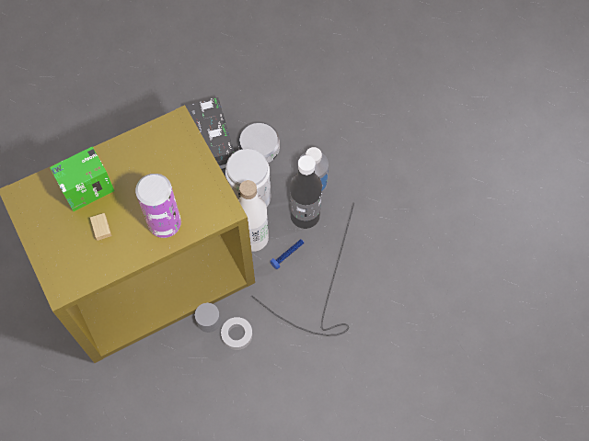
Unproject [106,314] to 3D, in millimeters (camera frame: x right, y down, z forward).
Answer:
(-357, 179, 1722)

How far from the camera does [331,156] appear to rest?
1.875m

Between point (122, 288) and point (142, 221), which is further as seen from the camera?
point (122, 288)

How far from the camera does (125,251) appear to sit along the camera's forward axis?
1.445 metres

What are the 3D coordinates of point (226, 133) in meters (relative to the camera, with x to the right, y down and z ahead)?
(-0.136, -0.175, 1.824)

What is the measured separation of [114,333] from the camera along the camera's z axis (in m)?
1.708

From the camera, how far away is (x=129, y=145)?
1.520 m

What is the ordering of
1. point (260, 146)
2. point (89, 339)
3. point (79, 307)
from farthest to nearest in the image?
point (260, 146) > point (79, 307) > point (89, 339)

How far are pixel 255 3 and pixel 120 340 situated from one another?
819mm

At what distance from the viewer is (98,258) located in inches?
56.71

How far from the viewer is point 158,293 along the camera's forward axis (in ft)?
5.704

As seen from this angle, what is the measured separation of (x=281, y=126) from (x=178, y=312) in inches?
18.02

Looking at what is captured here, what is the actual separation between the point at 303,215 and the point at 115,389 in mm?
481

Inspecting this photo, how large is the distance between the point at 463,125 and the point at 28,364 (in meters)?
0.995

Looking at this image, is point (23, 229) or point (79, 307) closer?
point (23, 229)

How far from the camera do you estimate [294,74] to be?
6.409 feet

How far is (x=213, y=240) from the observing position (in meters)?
1.782
